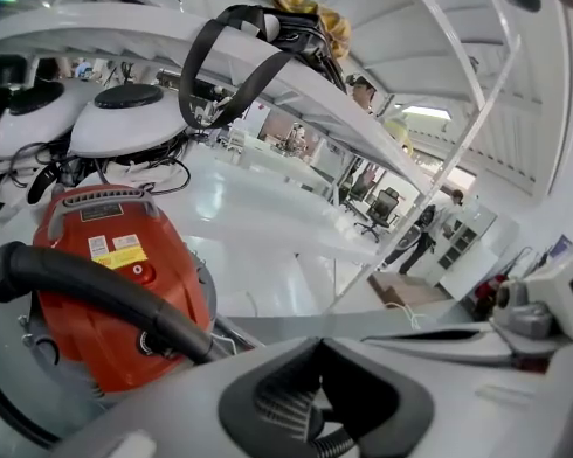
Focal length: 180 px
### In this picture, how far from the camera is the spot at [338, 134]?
about 84.9cm

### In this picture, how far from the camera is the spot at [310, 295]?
about 103.7cm

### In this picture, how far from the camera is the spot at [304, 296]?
about 100.5cm

